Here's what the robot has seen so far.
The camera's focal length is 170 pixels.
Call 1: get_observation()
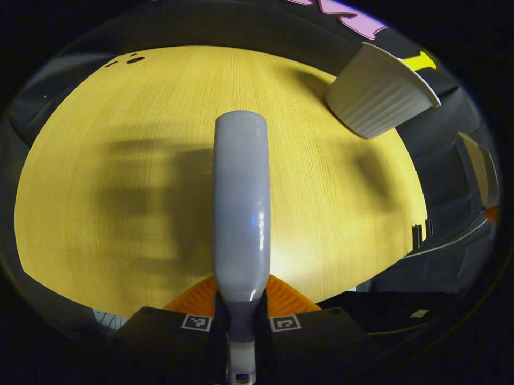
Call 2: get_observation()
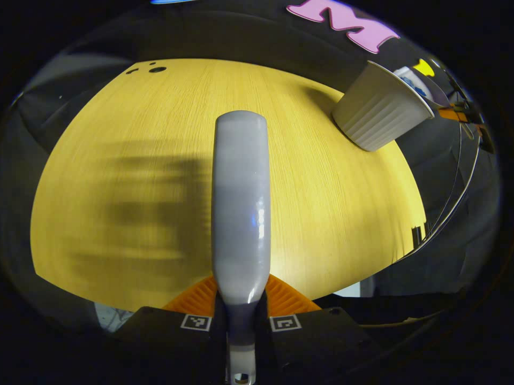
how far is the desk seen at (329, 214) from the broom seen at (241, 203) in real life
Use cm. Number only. 20.3
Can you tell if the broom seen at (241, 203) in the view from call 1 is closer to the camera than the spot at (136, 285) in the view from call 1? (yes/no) yes
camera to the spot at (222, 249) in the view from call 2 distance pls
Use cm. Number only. 9.5
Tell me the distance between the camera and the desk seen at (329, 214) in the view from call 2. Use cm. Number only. 25.8
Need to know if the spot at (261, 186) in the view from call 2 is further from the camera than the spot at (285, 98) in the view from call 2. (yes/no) no
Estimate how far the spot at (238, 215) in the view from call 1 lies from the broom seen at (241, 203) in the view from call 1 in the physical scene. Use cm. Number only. 0.9
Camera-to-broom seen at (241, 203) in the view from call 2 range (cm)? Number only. 10.1
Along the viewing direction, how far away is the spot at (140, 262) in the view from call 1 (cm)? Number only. 15.0
